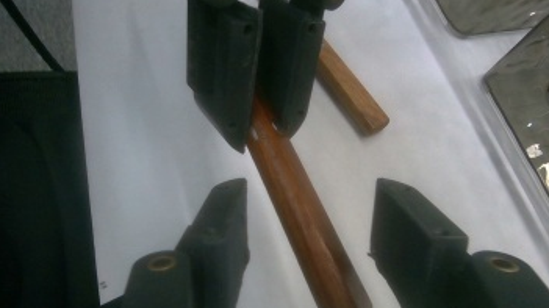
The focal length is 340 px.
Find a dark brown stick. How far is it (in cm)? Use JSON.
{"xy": [332, 277], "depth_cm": 8.7}
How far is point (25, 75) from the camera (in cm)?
29.7
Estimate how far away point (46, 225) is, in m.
0.189
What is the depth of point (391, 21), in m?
0.233
